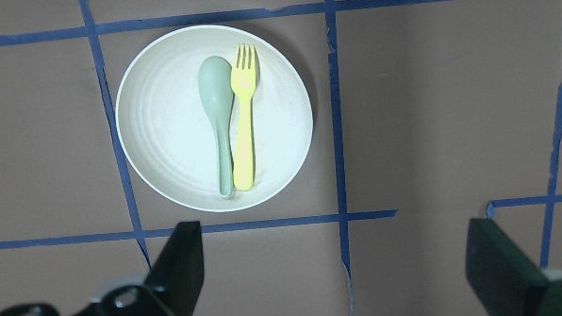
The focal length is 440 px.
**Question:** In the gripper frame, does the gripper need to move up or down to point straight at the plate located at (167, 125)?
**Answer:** down

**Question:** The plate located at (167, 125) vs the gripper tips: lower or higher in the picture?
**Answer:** higher

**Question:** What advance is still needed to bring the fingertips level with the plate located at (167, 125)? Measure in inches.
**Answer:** 12.1

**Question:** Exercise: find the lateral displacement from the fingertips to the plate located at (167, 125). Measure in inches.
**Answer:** 6.4 to the left

